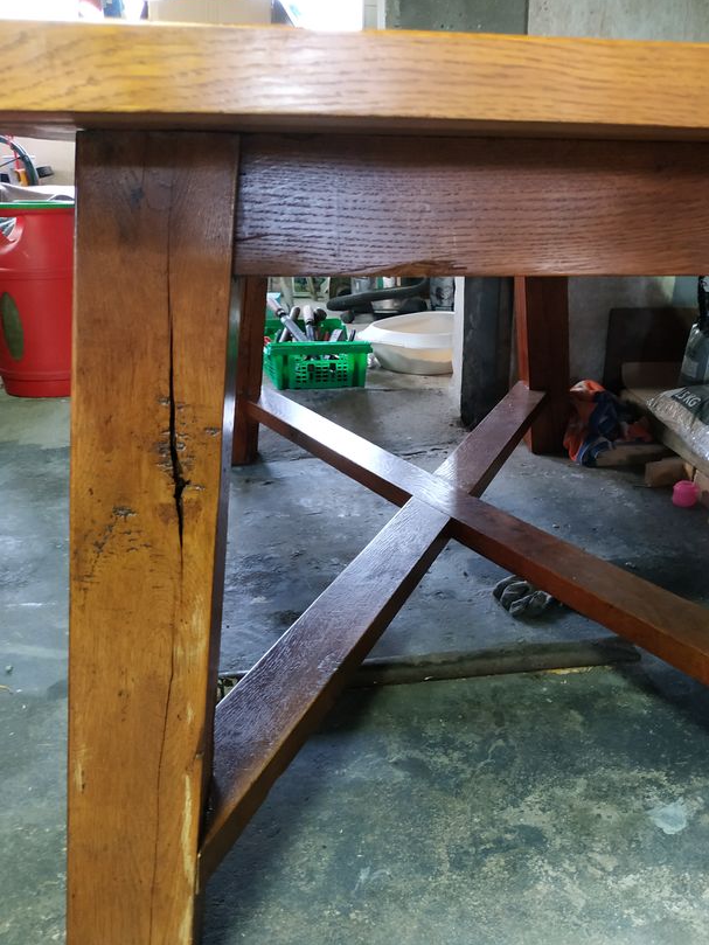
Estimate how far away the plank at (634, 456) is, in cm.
210.3
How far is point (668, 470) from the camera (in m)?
1.973
